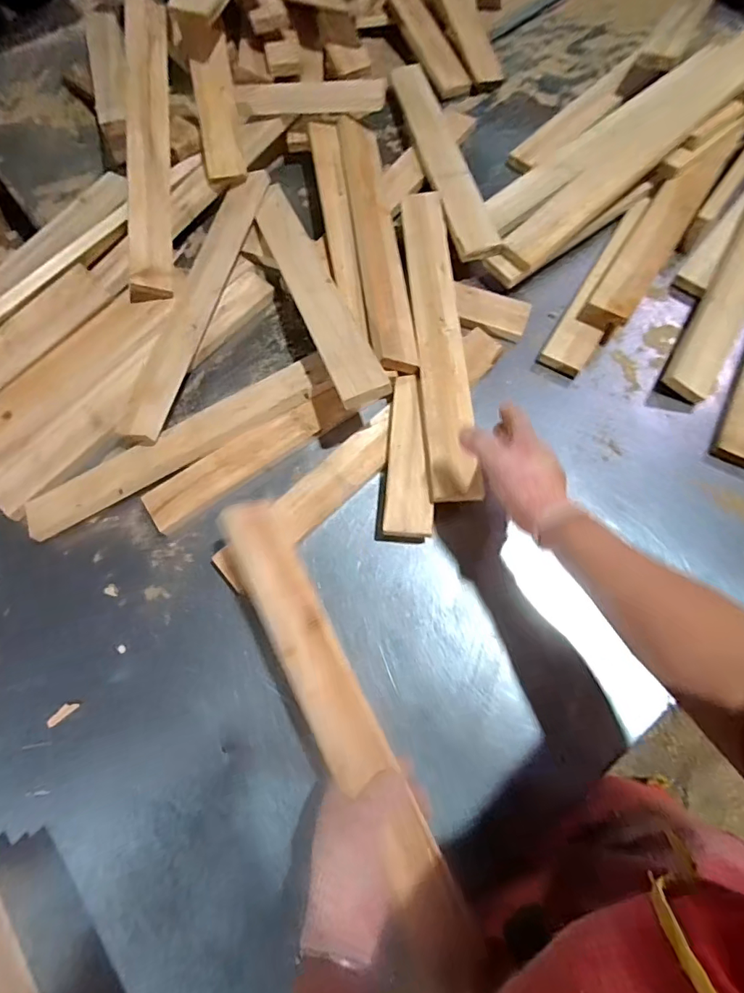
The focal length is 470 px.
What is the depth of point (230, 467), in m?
0.626
